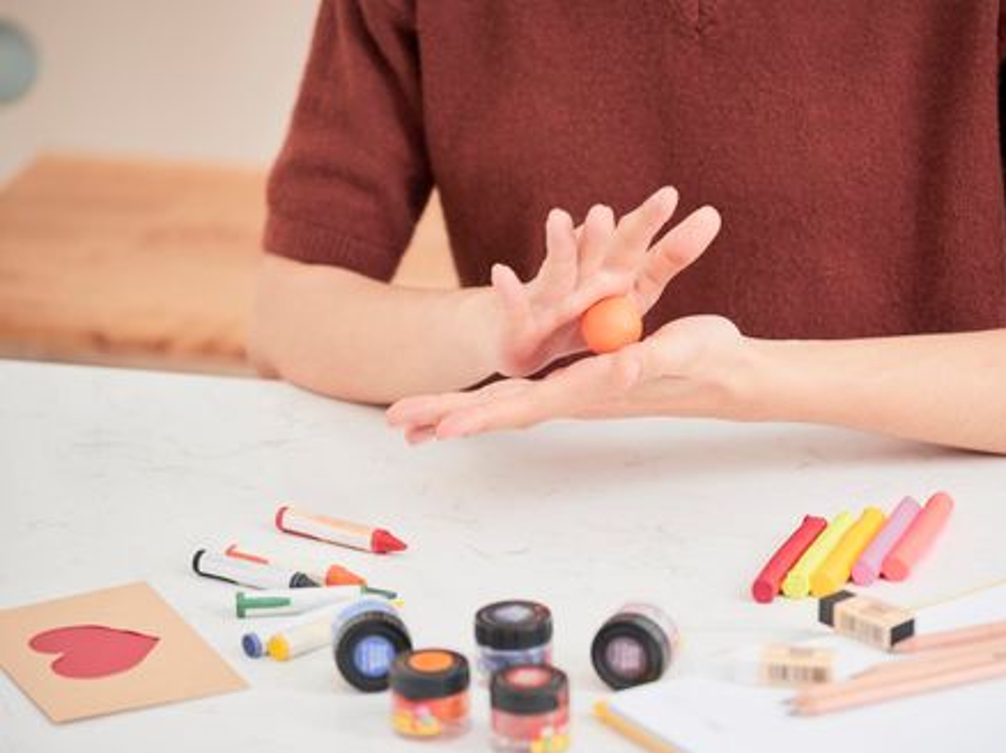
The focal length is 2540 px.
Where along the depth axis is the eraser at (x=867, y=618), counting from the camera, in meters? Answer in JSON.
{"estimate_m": 1.205}
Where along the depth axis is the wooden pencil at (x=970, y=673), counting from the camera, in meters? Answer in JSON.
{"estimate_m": 1.166}
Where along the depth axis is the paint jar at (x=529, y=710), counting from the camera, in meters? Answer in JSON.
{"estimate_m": 1.111}
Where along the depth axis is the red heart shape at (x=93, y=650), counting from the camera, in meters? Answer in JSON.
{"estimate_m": 1.223}
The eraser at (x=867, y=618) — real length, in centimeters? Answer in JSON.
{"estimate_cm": 4.5}
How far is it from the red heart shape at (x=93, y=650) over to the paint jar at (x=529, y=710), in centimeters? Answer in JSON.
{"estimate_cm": 24.2}
